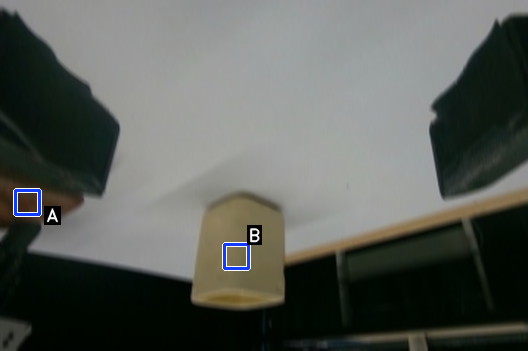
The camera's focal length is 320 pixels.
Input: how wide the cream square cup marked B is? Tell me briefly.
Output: Probably around 9.8 centimeters.
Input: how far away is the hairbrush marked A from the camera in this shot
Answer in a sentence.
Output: The hairbrush marked A sits about 29.5 centimeters away.
